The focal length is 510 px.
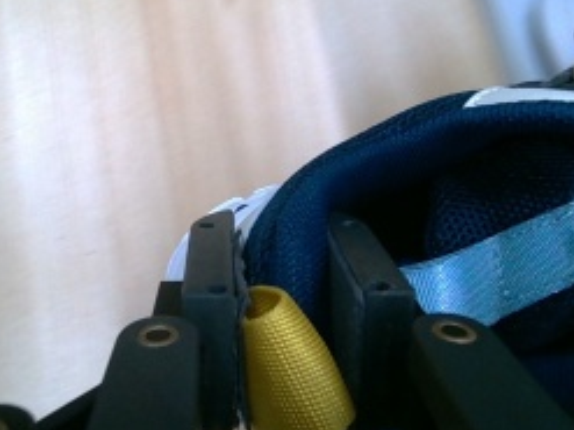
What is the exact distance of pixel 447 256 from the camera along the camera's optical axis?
98 millimetres

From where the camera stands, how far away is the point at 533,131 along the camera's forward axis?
9.9 cm

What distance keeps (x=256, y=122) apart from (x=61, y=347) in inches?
4.92

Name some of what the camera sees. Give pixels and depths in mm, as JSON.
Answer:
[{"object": "navy heel collar", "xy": [493, 170], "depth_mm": 104}]

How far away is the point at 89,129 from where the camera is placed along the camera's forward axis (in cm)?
20.8

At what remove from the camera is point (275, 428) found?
79 millimetres

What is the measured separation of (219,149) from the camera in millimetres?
219

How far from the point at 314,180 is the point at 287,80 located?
0.478ft

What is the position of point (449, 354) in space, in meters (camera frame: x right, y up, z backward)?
(0.021, -0.018, -0.067)

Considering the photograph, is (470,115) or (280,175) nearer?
(470,115)

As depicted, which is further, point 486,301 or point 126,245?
point 126,245

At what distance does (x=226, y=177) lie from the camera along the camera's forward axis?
0.714 ft

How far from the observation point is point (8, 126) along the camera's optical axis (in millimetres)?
201

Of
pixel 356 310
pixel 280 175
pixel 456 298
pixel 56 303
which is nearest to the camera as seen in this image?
pixel 356 310

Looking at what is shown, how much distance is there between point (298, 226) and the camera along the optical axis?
93mm

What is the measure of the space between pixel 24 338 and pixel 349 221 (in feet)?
0.498

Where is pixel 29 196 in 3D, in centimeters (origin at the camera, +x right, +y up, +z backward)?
(-10.6, 0.8, -19.7)

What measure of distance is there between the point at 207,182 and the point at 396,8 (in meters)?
0.129
